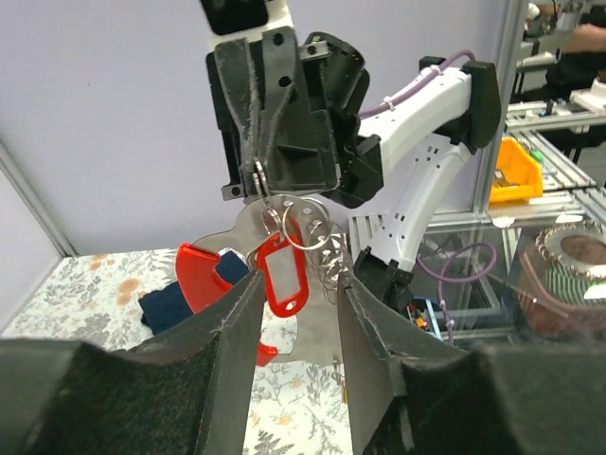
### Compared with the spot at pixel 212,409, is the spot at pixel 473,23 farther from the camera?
yep

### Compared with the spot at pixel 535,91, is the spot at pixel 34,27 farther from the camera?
nope

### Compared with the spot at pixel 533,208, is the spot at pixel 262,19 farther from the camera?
nope

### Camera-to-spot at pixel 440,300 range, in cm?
64.5

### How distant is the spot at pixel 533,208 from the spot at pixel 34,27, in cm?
106.1

